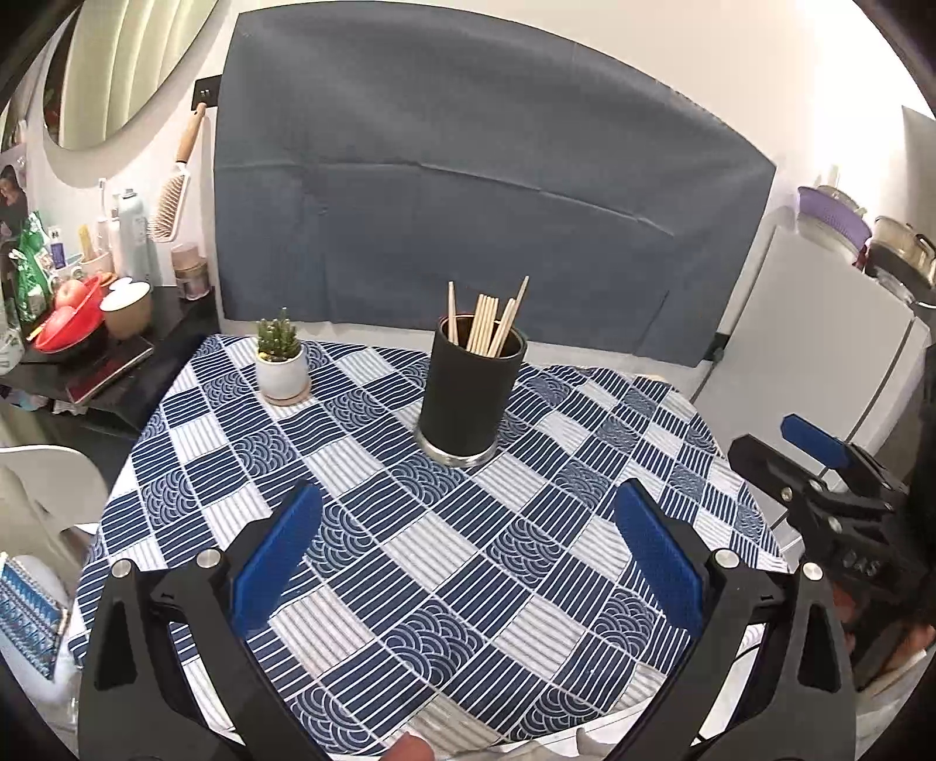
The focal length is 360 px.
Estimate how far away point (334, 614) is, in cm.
26.8
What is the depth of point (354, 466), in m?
0.418
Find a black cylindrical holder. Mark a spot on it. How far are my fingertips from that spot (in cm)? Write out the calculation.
Where the fingertips would meet: at (466, 475), depth ~ 13.1 cm
Black cylindrical holder: at (468, 398), depth ~ 39.9 cm
Ahead = object depth - fingertip depth = 39.9 - 13.1 = 26.8 cm
Right of the fingertips ~ 0.2 cm
Down from the fingertips ~ -1.7 cm
Straight-line distance = sqrt(ahead**2 + right**2 + down**2) = sqrt(26.8**2 + 0.2**2 + (-1.7)**2) = 26.9 cm
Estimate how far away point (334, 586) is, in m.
0.292
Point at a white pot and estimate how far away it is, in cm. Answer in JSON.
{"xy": [281, 360], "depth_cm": 44.3}
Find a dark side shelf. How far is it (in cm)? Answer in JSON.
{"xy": [174, 336], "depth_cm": 44.5}
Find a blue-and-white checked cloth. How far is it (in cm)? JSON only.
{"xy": [410, 545], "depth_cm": 35.0}
